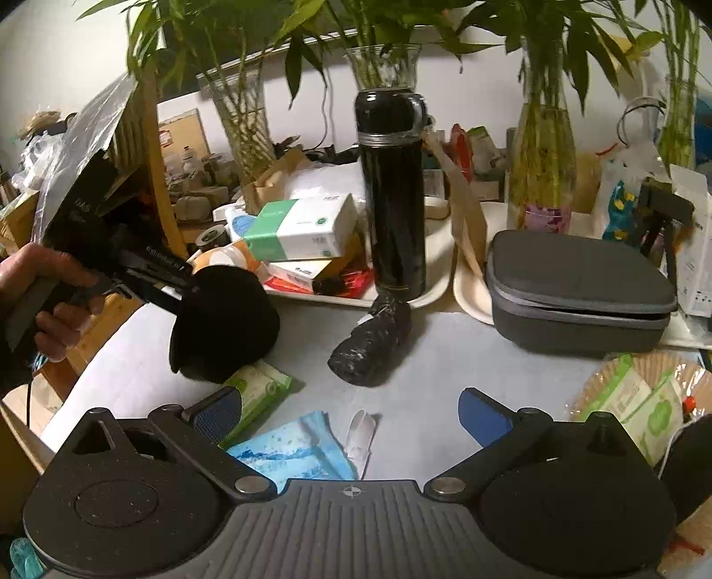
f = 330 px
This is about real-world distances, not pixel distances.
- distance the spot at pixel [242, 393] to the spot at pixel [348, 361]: 10.9 centimetres
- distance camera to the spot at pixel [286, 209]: 43.9 centimetres
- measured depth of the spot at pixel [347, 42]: 34.7 centimetres
